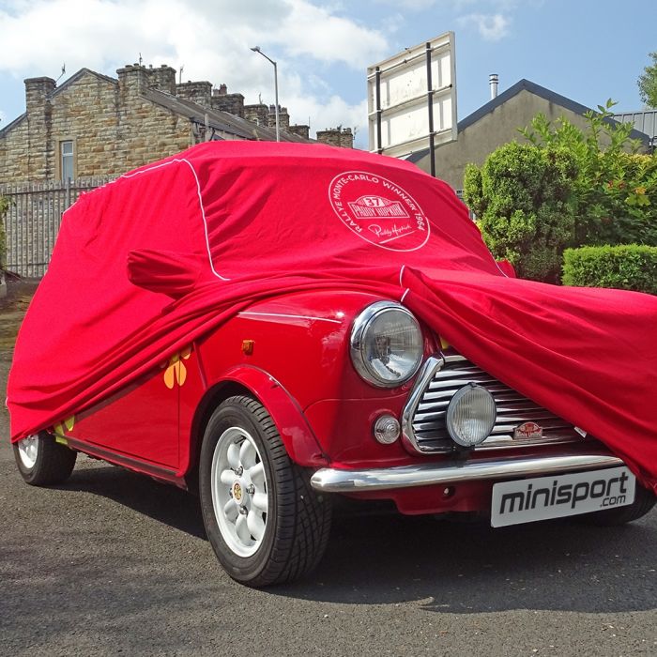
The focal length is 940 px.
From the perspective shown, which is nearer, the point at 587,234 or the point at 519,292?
the point at 519,292

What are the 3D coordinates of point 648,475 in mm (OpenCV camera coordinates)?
(1267, 582, 3727)

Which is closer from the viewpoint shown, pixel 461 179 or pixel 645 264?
pixel 645 264

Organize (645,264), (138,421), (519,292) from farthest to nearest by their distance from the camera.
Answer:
1. (645,264)
2. (138,421)
3. (519,292)

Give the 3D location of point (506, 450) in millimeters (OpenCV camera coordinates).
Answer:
(661, 455, 3492)

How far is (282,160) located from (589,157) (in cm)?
842

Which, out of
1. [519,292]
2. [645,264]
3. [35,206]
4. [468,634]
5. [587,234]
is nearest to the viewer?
[468,634]

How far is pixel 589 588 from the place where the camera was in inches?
142

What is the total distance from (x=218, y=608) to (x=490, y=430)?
118 centimetres

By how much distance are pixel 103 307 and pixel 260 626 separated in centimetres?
224

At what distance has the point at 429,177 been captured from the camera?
208 inches

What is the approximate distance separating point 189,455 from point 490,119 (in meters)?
18.9

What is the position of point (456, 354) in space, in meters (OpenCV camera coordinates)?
(0.47, 0.09, 3.45)

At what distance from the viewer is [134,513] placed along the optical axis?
5.00m

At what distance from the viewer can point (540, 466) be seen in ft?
11.3

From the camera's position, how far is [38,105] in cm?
3319

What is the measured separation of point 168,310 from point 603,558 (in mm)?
2200

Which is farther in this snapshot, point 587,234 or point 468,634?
point 587,234

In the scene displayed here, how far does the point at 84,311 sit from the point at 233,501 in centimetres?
180

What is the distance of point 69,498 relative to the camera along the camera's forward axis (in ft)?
17.8

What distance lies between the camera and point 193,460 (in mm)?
4039

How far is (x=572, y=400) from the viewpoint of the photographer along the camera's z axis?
359cm

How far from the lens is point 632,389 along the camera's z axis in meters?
3.74
